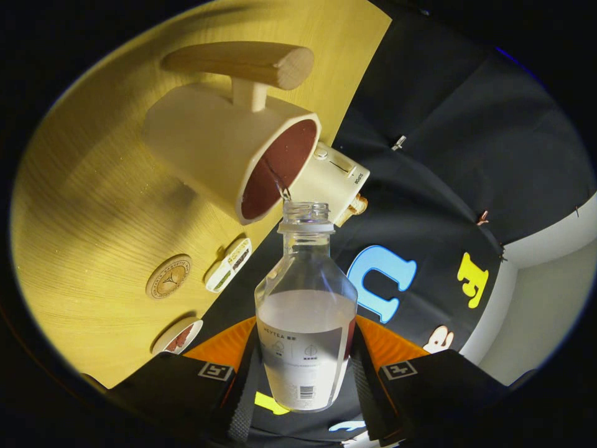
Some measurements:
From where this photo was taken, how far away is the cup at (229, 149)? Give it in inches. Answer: roughly 3.3 in
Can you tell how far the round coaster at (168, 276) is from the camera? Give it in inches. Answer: roughly 9.1 in
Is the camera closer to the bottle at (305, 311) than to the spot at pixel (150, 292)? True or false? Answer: true
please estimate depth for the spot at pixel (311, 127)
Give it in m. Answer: roughly 0.120 m
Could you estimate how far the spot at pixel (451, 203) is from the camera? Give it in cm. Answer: roughly 94.8 cm
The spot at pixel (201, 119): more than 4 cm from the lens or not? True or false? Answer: true
